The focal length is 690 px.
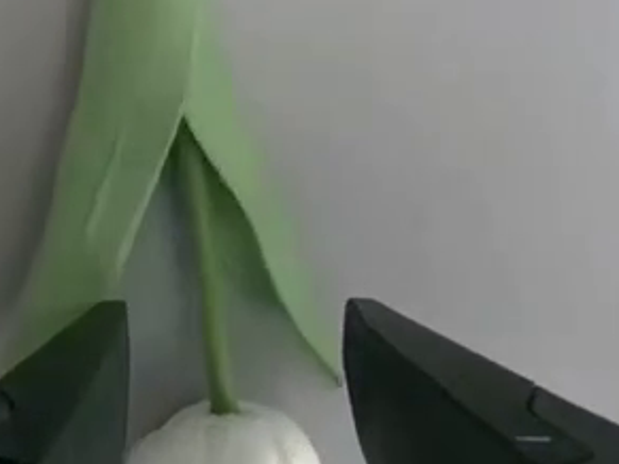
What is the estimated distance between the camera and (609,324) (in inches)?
6.36

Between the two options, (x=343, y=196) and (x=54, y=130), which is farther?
(x=343, y=196)

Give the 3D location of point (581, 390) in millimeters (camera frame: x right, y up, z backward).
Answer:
(57, -34, -164)

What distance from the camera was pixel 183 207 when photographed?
0.116 metres

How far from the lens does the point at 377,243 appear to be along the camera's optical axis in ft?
0.441

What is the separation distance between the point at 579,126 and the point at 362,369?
2.93 inches

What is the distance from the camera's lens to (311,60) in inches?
4.71

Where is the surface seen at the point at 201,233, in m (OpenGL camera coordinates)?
(-0.019, 0.000, -0.118)

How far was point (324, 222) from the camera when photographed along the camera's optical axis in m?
0.129

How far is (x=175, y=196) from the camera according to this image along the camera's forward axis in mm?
115

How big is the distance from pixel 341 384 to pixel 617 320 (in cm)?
6.4

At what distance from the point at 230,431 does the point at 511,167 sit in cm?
7.3

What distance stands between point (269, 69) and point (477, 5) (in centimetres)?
4.0

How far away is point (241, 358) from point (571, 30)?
8.6 centimetres

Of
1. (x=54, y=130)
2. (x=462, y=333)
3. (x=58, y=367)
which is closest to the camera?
(x=58, y=367)

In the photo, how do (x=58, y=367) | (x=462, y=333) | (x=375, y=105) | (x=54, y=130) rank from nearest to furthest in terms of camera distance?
1. (x=58, y=367)
2. (x=54, y=130)
3. (x=375, y=105)
4. (x=462, y=333)

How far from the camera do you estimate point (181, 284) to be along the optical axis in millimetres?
120

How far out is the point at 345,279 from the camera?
0.439ft

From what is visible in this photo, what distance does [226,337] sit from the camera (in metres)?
0.126

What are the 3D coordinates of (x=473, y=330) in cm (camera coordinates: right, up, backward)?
(3.2, -2.0, -14.8)

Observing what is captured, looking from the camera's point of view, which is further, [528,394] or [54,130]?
[54,130]

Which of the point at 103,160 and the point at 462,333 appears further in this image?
the point at 462,333
